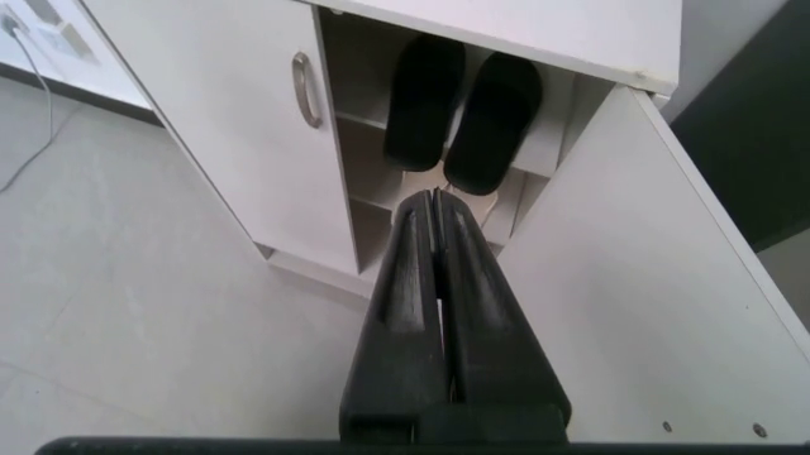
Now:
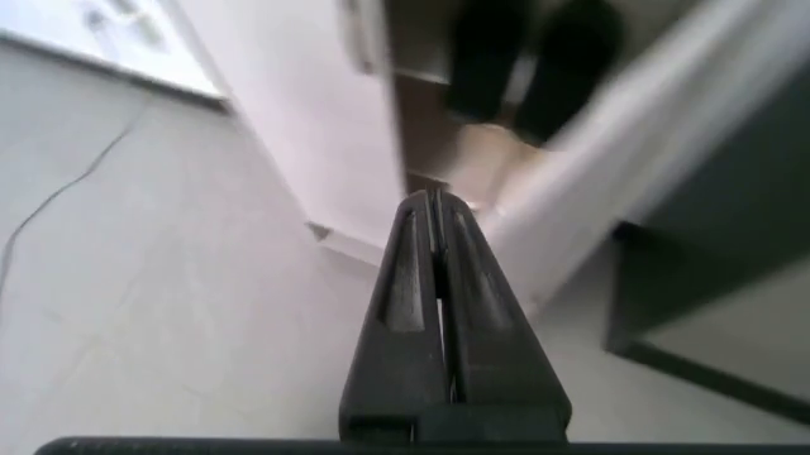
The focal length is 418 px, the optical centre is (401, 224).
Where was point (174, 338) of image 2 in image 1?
[113, 362]
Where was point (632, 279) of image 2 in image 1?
hidden
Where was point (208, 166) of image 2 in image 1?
[145, 181]
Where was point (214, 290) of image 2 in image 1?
[156, 310]
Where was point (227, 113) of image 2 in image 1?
[160, 125]
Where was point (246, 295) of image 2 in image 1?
[190, 314]
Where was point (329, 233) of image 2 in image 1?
[275, 252]
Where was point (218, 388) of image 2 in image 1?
[163, 411]
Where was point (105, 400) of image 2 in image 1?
[35, 433]
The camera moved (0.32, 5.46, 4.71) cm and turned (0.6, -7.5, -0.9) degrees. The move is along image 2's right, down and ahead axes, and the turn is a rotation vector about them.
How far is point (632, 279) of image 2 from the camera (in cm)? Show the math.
Match in image 1: hidden, so can't triangulate
Estimated depth ≈ 89.7 cm
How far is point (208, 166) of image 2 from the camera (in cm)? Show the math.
Match in image 1: (145, 181)
Lens distortion: small
Without the rotation = (145, 181) rotated by (-0.6, 7.5, 0.9) degrees = (216, 185)
Shift in y = 185 - 166 = 19 px
Pixels from centre = 185 - 224 = -39 px
Depth = (focal length * move down - pixels from centre * move ahead) / shift = (418 * 5.46 - (-39) * 4.71) / 19 = (2282.28 - (-183.69)) / 19 = 2465.97 / 19 = 129.8 cm
